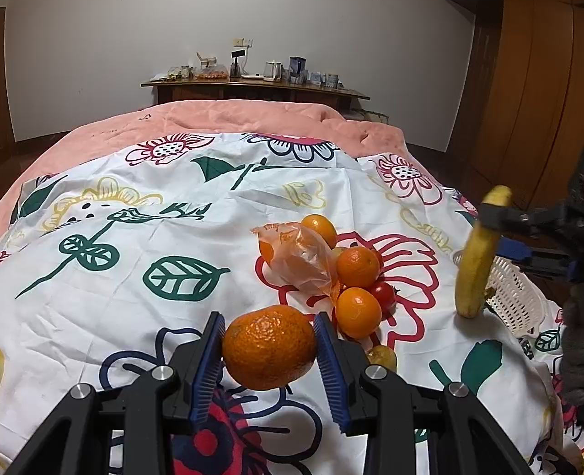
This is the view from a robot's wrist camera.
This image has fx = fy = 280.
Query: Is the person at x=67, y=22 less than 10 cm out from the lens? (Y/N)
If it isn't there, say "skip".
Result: skip
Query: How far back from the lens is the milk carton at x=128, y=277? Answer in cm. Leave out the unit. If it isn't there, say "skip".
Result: skip
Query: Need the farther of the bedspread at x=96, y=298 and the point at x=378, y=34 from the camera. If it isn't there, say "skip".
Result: point at x=378, y=34
